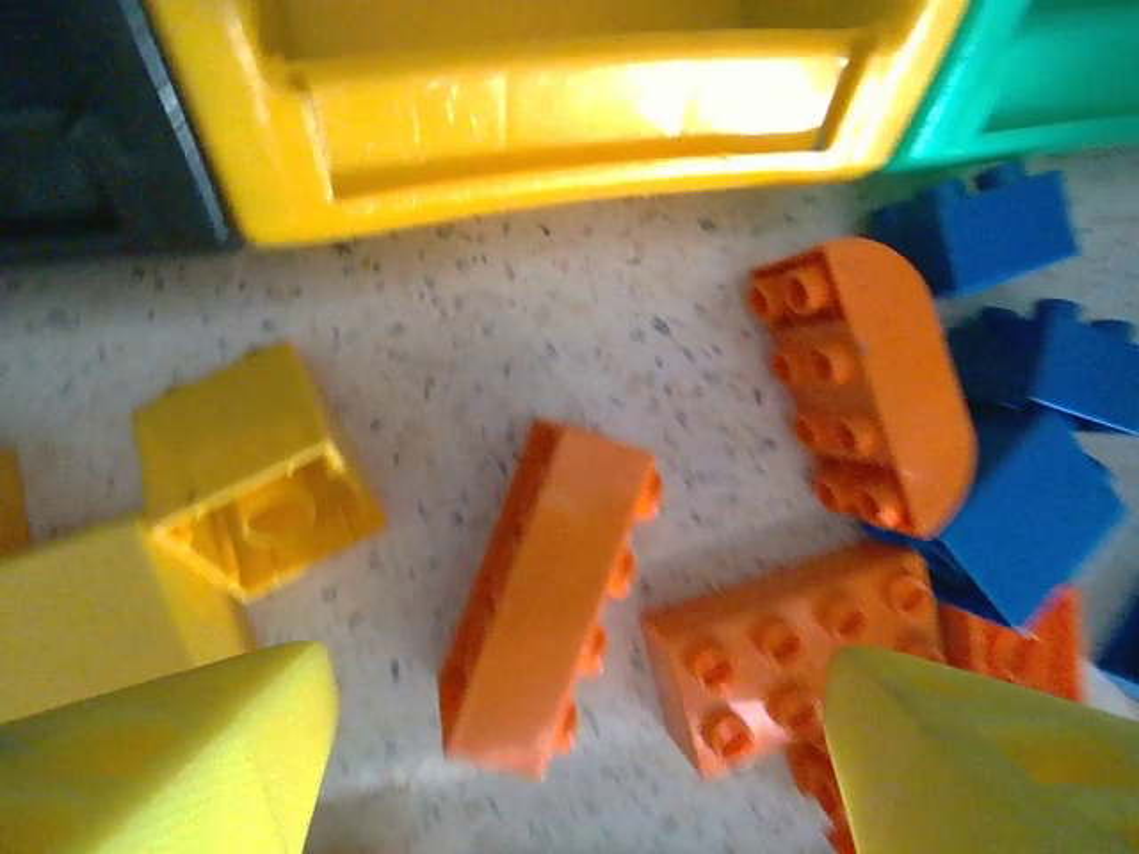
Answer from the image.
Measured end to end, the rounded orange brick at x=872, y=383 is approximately 2.5 inches.
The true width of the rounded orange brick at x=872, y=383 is 1.4 inches.
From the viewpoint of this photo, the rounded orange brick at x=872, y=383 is 5.4 inches away.
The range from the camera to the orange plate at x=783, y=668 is 5.9 inches.
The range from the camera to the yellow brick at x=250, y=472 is 4.5 inches.
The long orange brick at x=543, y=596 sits 4.9 inches from the camera.
